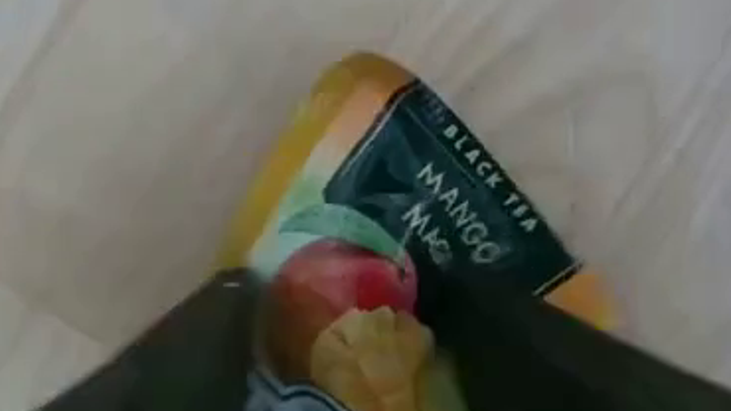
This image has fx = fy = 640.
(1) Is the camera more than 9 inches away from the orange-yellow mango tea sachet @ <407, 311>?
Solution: no
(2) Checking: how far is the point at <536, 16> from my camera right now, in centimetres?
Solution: 9.0 centimetres
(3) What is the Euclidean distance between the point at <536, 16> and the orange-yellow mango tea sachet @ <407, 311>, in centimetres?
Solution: 4.4 centimetres
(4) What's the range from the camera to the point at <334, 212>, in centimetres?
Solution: 8.7 centimetres
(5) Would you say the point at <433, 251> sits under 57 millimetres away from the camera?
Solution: no
